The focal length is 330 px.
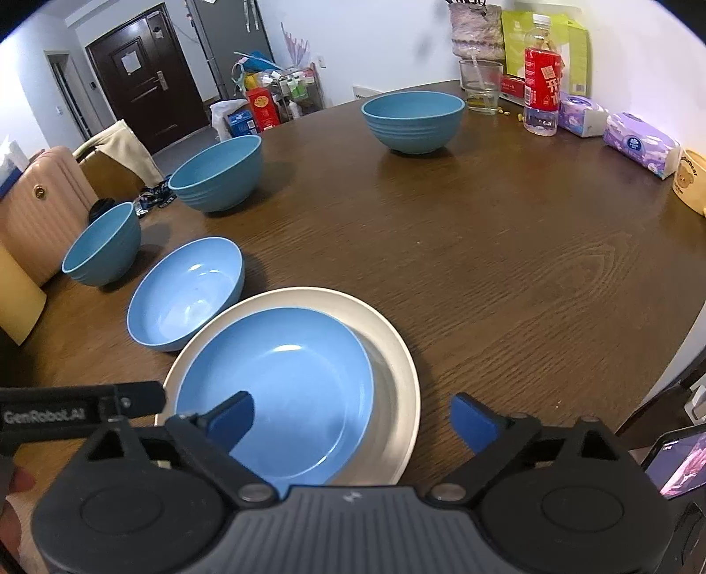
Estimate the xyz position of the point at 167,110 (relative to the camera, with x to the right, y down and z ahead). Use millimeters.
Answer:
(-2600, -2904, 3320)

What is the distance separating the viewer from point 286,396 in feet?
0.76

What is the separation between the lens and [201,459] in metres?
0.07

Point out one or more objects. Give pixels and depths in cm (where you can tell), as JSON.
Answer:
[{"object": "pink suitcase", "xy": [40, 208]}, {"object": "yellow mug", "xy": [691, 181]}, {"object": "light blue plate", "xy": [283, 384], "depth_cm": 23.7}, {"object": "brown wooden table", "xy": [508, 265], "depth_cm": 27.9}, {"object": "larger cream plate", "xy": [393, 353], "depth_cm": 22.1}, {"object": "draped chair", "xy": [119, 155], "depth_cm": 60.5}]

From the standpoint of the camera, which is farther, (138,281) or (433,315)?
(138,281)

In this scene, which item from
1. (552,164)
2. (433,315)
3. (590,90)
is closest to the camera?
(433,315)

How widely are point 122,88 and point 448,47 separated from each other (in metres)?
4.62

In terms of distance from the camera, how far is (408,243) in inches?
12.57

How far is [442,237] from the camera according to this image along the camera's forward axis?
31.7 cm

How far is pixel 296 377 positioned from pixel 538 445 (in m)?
0.19

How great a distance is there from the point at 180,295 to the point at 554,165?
530 millimetres

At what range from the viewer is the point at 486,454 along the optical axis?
0.225ft

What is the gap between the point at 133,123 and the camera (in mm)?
3204

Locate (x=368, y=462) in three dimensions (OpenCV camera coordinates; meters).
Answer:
(0.009, 0.092, 0.197)

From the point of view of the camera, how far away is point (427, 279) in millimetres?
286

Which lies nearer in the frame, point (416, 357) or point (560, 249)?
point (416, 357)

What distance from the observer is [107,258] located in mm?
348

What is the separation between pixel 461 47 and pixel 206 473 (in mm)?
861
